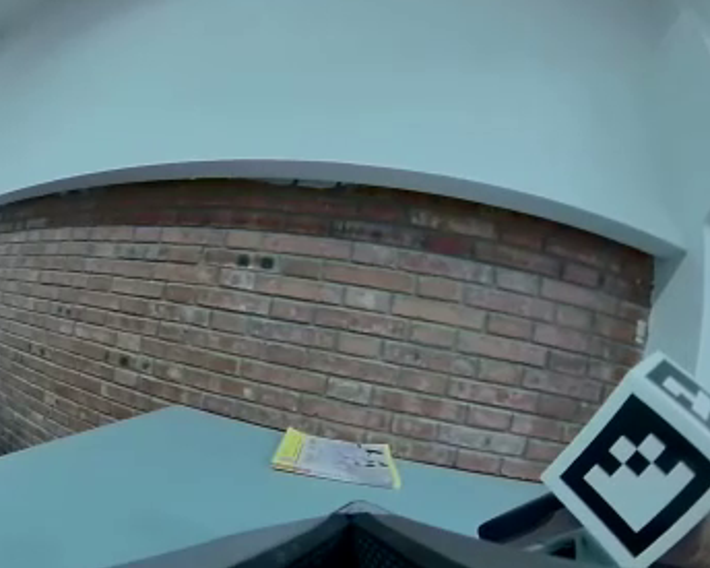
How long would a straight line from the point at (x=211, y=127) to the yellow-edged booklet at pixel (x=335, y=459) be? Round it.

About 89cm apart.

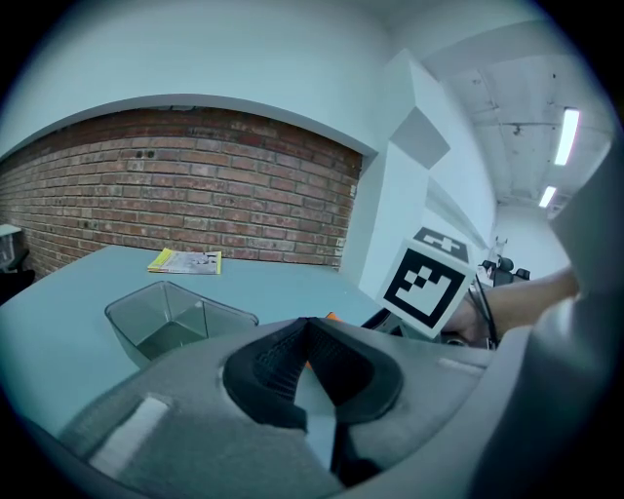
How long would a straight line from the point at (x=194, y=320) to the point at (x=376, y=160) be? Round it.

About 93cm apart.

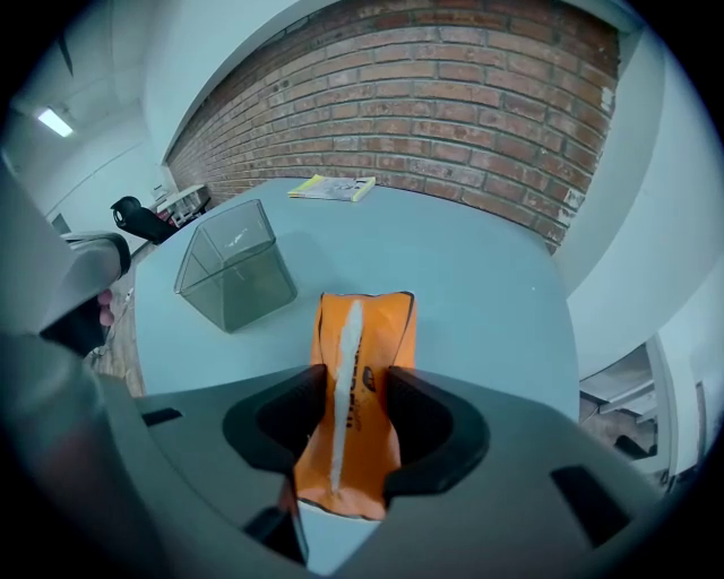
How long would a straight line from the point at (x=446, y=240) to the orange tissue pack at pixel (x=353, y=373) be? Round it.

About 34cm apart.

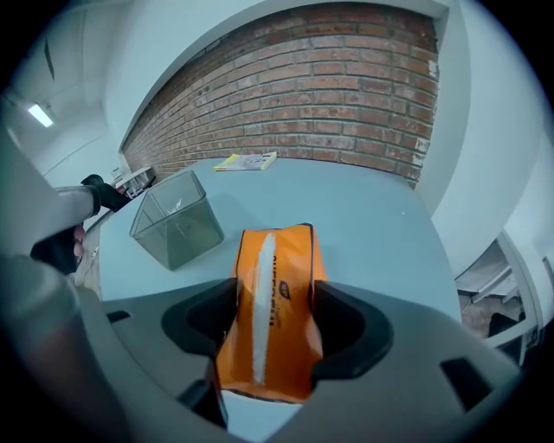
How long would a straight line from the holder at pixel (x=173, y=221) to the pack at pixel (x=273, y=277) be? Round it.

About 16cm apart.

